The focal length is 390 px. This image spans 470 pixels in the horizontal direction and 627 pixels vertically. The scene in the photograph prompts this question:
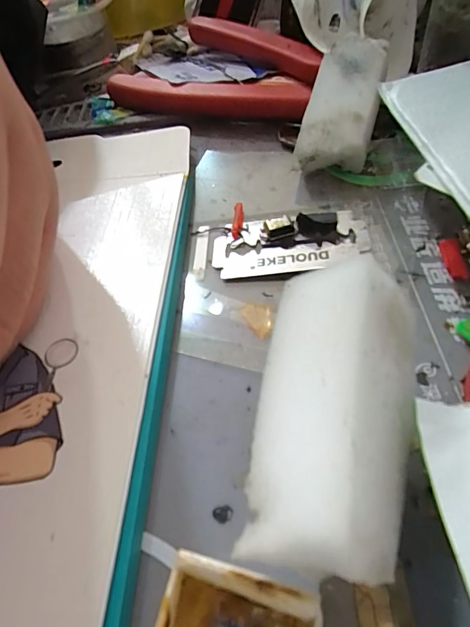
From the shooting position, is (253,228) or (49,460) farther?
(253,228)

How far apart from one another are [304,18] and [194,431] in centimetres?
16.8

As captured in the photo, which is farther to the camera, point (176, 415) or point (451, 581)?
point (176, 415)

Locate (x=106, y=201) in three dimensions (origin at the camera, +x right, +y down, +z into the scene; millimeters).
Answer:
(-41, -36, 126)

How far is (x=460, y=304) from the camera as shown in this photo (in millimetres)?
95

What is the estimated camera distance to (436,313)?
0.094 meters

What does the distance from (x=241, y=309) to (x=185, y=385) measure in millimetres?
24

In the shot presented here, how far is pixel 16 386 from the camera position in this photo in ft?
0.283

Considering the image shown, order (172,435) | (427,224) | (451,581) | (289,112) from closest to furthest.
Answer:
1. (451,581)
2. (172,435)
3. (427,224)
4. (289,112)

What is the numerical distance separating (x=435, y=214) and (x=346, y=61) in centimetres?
5.9

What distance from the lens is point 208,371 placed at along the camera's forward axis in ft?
0.302

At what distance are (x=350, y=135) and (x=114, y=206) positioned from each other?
77 millimetres

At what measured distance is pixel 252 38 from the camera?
6.83 inches

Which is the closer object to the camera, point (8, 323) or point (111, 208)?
point (8, 323)

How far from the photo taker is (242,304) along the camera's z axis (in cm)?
10.1

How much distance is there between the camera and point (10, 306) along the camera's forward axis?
0.223ft

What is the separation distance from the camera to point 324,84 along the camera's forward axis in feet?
0.415

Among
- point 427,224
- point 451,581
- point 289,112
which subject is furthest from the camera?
point 289,112

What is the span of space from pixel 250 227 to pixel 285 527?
87mm

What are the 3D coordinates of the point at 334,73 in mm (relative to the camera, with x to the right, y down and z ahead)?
(32, -78, 128)

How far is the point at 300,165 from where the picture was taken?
0.414ft

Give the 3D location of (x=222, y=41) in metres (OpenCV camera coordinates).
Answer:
(-0.006, -0.129, 0.187)
